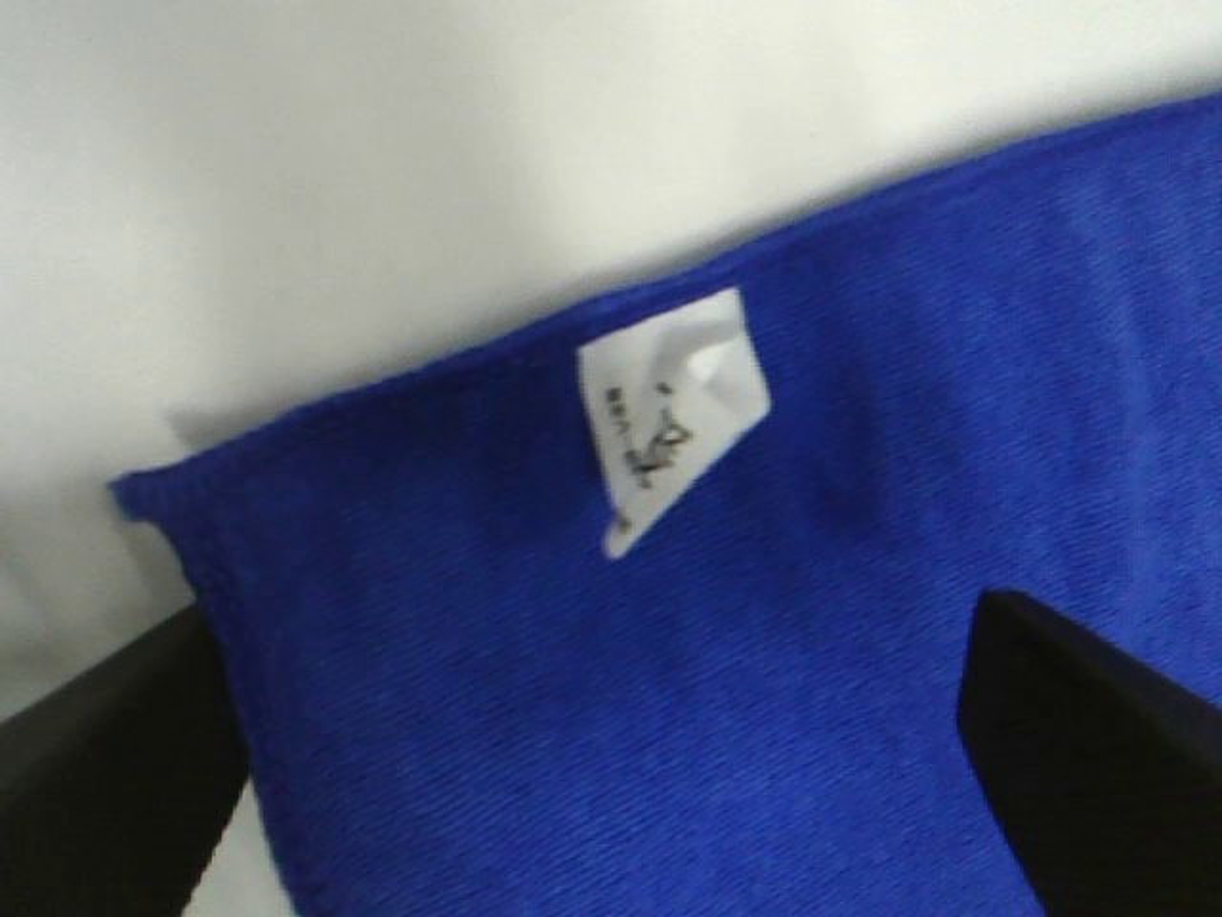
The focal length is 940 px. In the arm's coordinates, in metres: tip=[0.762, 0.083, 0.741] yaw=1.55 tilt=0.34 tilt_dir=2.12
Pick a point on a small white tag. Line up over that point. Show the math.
Small white tag: at (667, 411)
Where the gripper would land: (581, 629)
Error right in the picture ≈ 0.008 m
Error up in the picture ≈ 0.032 m
Picture right, in the arm's axes = (cos(yaw), sin(yaw)) = (cos(1.55), sin(1.55)) = (0.021, 1.000)
Picture up, in the arm's axes = (-sin(yaw), cos(yaw)) = (-1.000, 0.021)
Move = error right × picture right + error up × picture up = 0.008 × (0.021, 1.000) + 0.032 × (-1.000, 0.021) = (-0.032, 0.009) m
Goal = tip + move = (0.762, 0.083) + (-0.032, 0.009) = (0.730, 0.092) m
Length of the move = √((-0.032)² + 0.009²) = 0.033 m
Lined up to begin with (within 0.02 m)? 0.033 ≥ 0.02, so no
